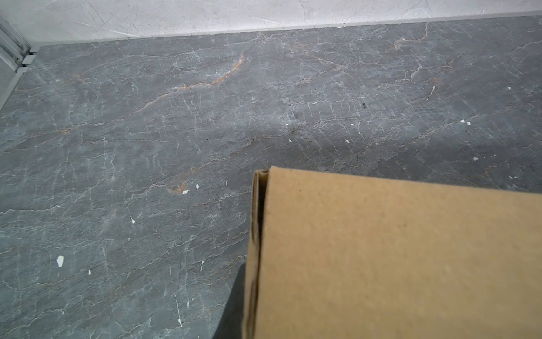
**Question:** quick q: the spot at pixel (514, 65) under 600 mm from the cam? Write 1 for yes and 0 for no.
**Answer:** 1

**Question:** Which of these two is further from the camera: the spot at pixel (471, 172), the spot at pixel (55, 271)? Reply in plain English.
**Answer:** Between the spot at pixel (471, 172) and the spot at pixel (55, 271), the more distant from the lens is the spot at pixel (471, 172).

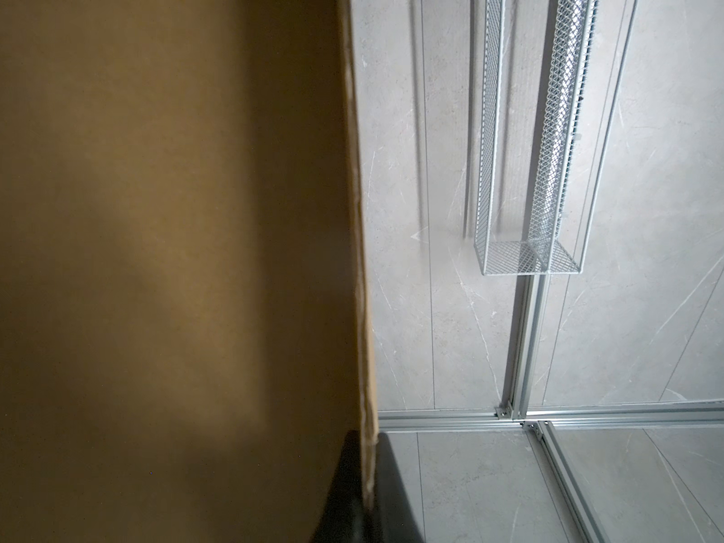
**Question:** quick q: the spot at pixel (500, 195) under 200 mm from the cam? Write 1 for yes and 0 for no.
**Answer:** 0

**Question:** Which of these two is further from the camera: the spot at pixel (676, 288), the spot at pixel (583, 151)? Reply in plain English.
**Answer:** Between the spot at pixel (676, 288) and the spot at pixel (583, 151), the more distant from the lens is the spot at pixel (676, 288).

